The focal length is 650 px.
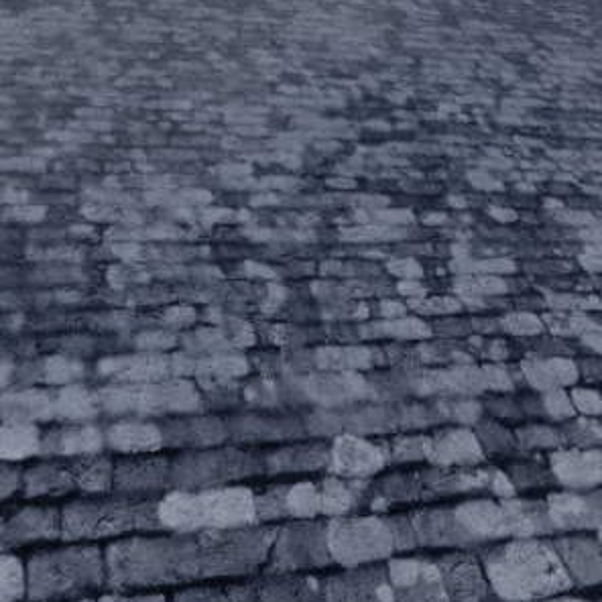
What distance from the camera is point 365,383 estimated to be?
4425 mm

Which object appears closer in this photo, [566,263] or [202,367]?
[202,367]

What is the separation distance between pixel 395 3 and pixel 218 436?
6.00 meters

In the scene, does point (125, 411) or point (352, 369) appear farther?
point (352, 369)

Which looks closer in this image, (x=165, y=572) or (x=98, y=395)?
(x=165, y=572)

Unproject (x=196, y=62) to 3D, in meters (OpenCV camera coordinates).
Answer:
(-1.00, -2.25, 5.99)

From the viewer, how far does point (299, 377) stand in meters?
4.29

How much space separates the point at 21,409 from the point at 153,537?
1.04 meters

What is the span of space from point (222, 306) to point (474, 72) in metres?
4.40

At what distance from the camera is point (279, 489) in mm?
3793

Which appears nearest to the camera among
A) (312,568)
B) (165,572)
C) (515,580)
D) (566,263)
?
(165,572)

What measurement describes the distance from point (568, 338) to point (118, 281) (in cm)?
333

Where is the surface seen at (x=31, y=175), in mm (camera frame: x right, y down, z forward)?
(-2007, -932, 4540)

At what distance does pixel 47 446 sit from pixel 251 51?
4.45 meters

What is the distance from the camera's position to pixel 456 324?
5.00 m

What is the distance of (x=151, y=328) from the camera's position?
13.5 ft

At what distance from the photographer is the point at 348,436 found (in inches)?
164

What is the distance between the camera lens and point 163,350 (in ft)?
13.3

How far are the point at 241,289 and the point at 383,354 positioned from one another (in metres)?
1.06

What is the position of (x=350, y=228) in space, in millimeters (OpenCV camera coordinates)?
(349, -570, 5258)

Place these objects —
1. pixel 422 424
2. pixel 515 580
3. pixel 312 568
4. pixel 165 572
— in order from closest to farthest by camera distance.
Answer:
pixel 165 572 → pixel 312 568 → pixel 515 580 → pixel 422 424

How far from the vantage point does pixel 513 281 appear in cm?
546

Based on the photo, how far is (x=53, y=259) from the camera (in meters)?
4.18
